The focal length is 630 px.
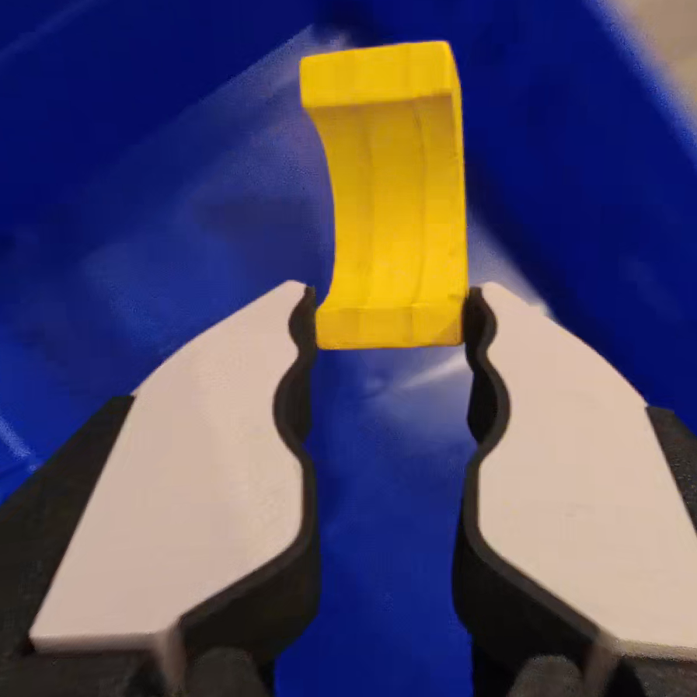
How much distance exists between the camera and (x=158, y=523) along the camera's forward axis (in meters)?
0.076

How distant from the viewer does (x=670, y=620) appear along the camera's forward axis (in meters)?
0.063

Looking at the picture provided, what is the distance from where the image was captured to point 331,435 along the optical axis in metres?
0.254

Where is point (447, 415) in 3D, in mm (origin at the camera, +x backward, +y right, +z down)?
(-255, 42, 27)

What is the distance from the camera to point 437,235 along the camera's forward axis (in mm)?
140

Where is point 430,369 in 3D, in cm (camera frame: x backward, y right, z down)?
(-25.4, 3.6, 0.8)

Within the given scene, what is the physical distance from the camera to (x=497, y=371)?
9.9cm

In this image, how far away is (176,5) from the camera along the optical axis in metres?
0.196

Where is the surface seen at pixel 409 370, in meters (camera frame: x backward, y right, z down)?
(-0.254, 0.027, 0.008)

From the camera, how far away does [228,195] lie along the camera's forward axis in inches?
9.89

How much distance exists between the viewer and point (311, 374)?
0.253 meters

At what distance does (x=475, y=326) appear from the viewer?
120 mm
